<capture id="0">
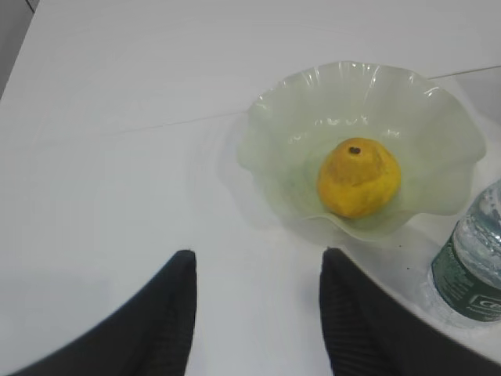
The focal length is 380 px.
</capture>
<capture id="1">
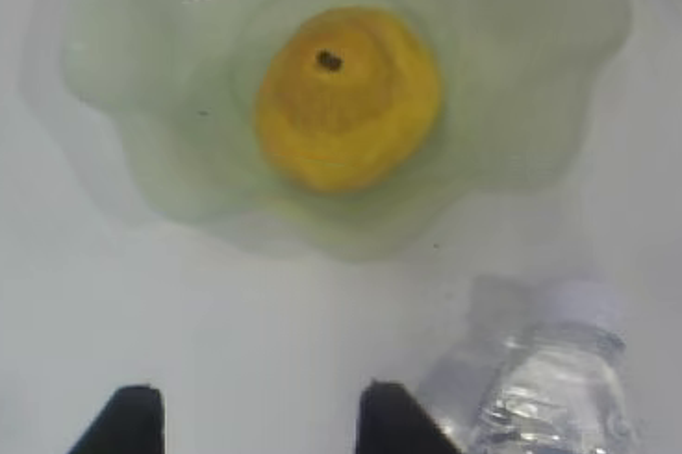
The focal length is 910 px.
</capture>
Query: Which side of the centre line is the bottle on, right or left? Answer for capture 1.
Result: right
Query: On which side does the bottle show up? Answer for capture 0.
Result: right
